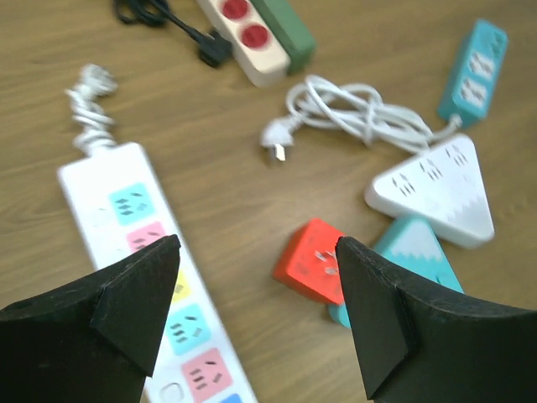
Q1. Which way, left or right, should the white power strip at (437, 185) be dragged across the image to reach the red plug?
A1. left

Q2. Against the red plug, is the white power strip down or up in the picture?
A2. up

